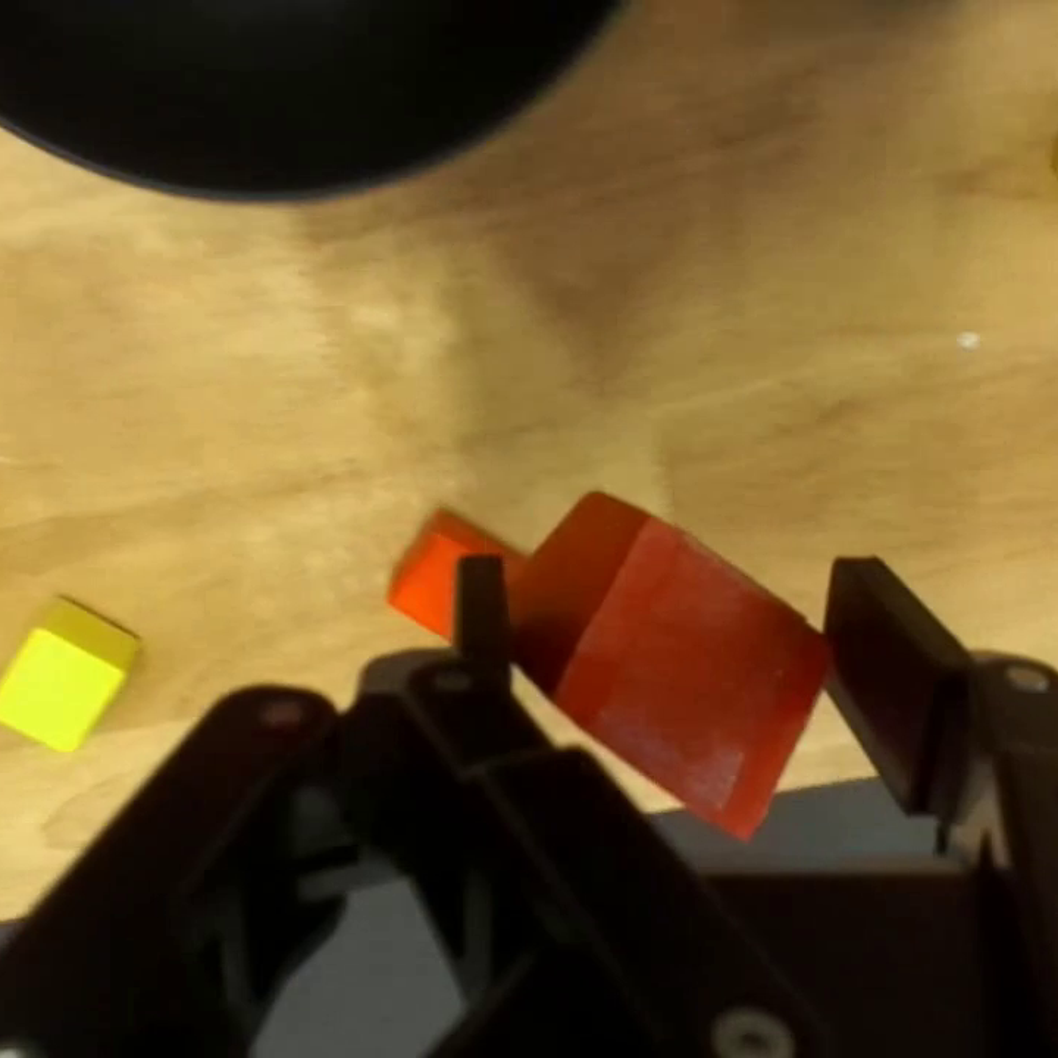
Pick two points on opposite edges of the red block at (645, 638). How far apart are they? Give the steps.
Real size ≈ 4.6 cm
Endpoints: (533, 556), (792, 747)
Size in the image = √((792 - 533)² + (747 - 556)²) = 322 px
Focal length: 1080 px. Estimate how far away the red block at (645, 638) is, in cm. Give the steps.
Depth = focal length · real size / size in the image = 1080 · 4.6 / 322 = 15.4 cm
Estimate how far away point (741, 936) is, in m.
0.08
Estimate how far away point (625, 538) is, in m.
0.15
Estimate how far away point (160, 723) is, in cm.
34.5
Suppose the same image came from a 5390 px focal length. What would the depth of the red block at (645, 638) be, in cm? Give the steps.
Depth = focal length · real size / size in the image = 5390 · 4.6 / 322 = 77.0 cm
